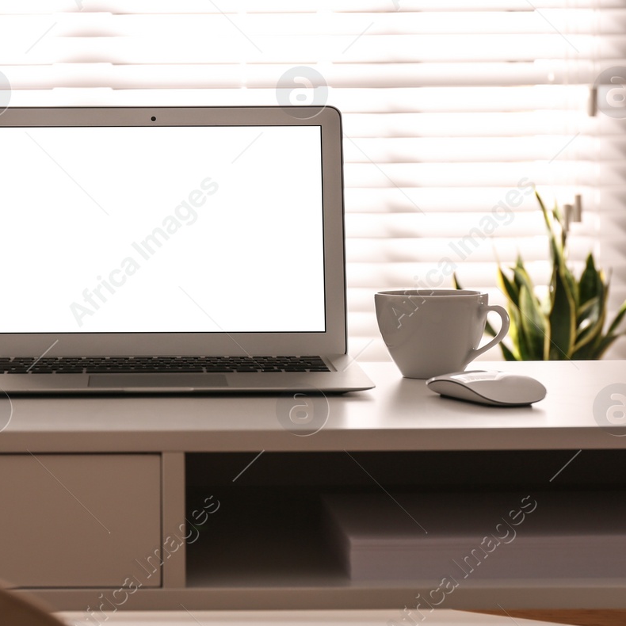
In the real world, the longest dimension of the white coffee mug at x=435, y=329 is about 11cm.
